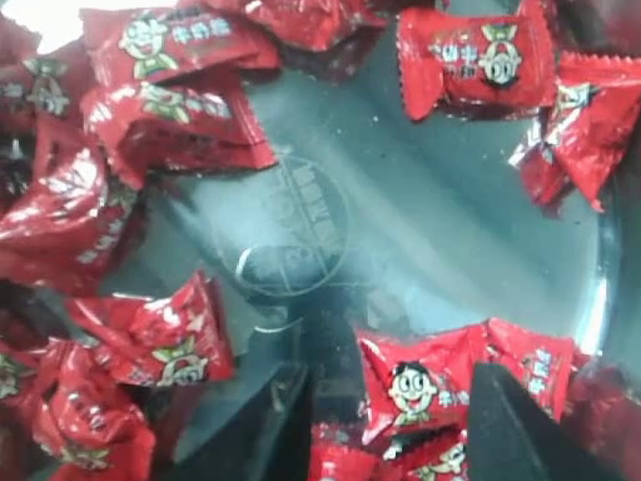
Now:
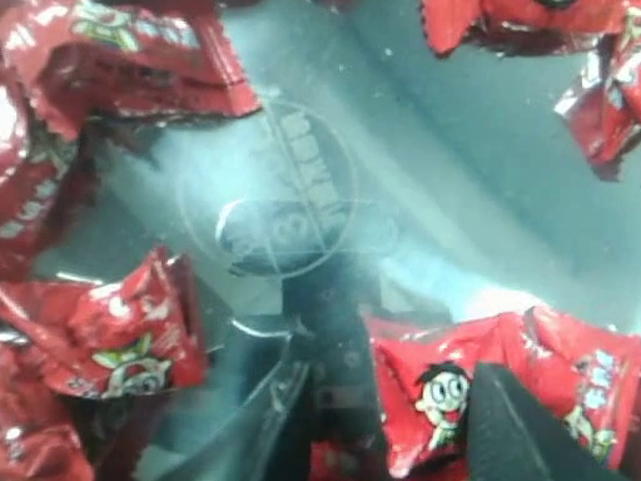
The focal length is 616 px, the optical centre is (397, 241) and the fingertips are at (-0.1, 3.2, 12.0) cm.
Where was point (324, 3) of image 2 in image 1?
[326, 80]
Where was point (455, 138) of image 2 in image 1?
[429, 184]
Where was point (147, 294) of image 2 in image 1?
[191, 306]
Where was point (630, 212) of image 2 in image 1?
[565, 242]
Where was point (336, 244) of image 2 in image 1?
[334, 268]
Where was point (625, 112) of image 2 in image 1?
[556, 166]
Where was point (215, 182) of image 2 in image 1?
[242, 220]
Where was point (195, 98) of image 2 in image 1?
[227, 155]
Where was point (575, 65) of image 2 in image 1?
[522, 128]
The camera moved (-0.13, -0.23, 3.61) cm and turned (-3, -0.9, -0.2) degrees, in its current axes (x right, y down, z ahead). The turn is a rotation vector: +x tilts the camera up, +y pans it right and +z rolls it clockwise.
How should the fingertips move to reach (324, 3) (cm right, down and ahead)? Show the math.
Match in image 1: (326, 80)
Lens distortion: small
Without the rotation = (326, 80) rotated by (3, 0.9, 0.2) degrees = (335, 45)
Shift in y = 45 - 3 = 42 px
Pixels from centre = 45 - 241 = -196 px
Depth = (focal length * move down - pixels from centre * move ahead) / shift = (616 * (-0.23) - (-196) * 3.61) / 42 = (-141.68 - (-707.56)) / 42 = 565.88 / 42 = 13.5 cm
Right of the camera = (x - centre x) * depth / focal length = (324 - 397) * 13.5 / 616 = -1.6 cm
Down from the camera = (y - centre y) * depth / focal length = (3 - 241) * 13.5 / 616 = -5.2 cm
From the fingertips = (right, down, depth) - fingertips = (-1.6, -5.2, 13.5) - (-0.1, 3.2, 12.0) = (-1.5, -8.4, 1.5) cm
Between the fingers? no
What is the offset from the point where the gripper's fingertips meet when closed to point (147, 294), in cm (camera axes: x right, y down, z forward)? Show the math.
Match in image 1: (191, 306)
Lens distortion: small
Without the rotation = (191, 306) rotated by (3, 0.9, 0.2) degrees = (202, 273)
Shift in x = 202 - 147 = 55 px
Pixels from centre = 202 - 397 = -195 px
Depth = (focal length * move right - pixels from centre * move ahead) / shift = (616 * (-0.13) - (-195) * 3.61) / 55 = (-80.08 - (-703.95)) / 55 = 623.87 / 55 = 11.3 cm
Right of the camera = (x - centre x) * depth / focal length = (147 - 397) * 11.3 / 616 = -4.6 cm
Down from the camera = (y - centre y) * depth / focal length = (294 - 241) * 11.3 / 616 = 1.0 cm
From the fingertips = (right, down, depth) - fingertips = (-4.6, 1.0, 11.3) - (-0.1, 3.2, 12.0) = (-4.5, -2.2, -0.7) cm
Between the fingers? no
